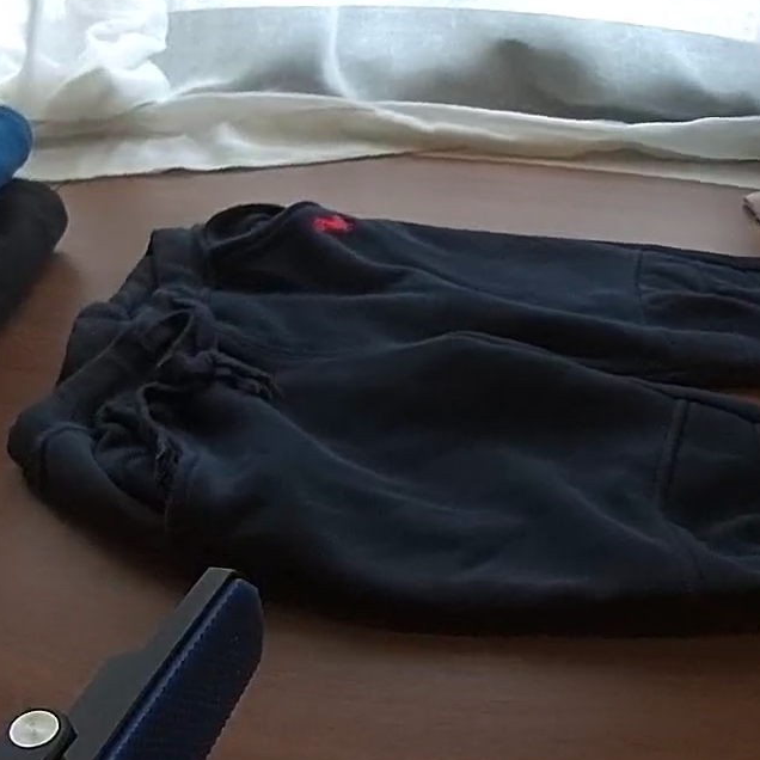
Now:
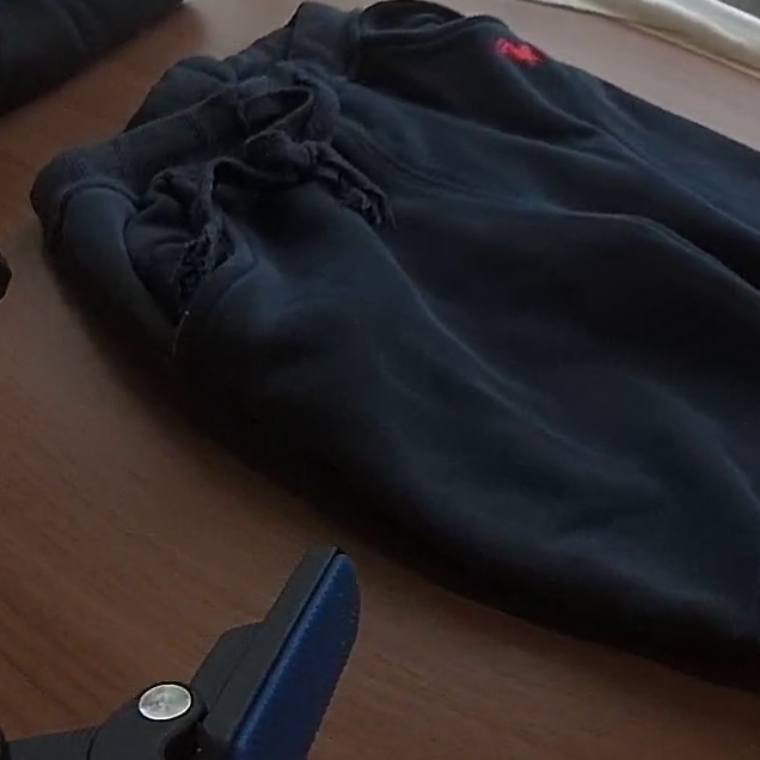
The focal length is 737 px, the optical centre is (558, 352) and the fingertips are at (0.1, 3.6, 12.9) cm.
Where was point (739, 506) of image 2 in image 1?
[581, 514]
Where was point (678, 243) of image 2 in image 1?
[490, 342]
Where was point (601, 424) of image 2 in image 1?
[470, 490]
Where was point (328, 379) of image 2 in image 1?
[275, 518]
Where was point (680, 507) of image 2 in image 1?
[540, 527]
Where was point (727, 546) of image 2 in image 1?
[580, 542]
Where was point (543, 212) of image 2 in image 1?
[386, 351]
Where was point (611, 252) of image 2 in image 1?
[442, 367]
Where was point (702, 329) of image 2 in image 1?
[524, 400]
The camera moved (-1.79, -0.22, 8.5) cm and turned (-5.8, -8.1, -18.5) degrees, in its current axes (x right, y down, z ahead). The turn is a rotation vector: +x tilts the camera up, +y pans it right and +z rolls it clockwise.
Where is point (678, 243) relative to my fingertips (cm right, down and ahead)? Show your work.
Same point in image 1: (490, 342)
Lens distortion: small
Without the rotation = (490, 342) rotated by (5.8, 8.1, 18.5) degrees = (611, 264)
Shift in x = 611 − 678 = -67 px
Pixels from centre = 611 − 558 = 53 px
Depth = (focal length × move right − pixels from centre × move ahead) / shift = (737 × (-1.79) − 53 × 8.5) / (-67) = (-1319.23 − 450.5) / (-67) = -1769.73 / (-67) = 26.4 cm
Right of the camera = (x − centre x) × depth / focal length = (678 − 558) × 26.4 / 737 = 4.3 cm
Down from the camera = (y − centre y) × depth / focal length = (243 − 352) × 26.4 / 737 = -3.9 cm
Offset = (right, down, depth) − fingertips = (4.3, -3.9, 26.4) − (0.1, 3.6, 12.9) = (4.2, -7.5, 13.5) cm
Would closing now pinch that exact spot? no
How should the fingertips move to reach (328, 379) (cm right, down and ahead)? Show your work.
Same point in image 1: (275, 518)
Lens distortion: too large to triangulate
Depth ≈ 17.6 cm
Right of the camera ≈ -5.7 cm
Down from the camera ≈ 0.7 cm
Offset = (right, down, depth) − fingertips = (-5.7, 0.7, 17.6) − (0.1, 3.6, 12.9) = (-5.8, -2.9, 4.7) cm
Would closing now pinch that exact spot? no
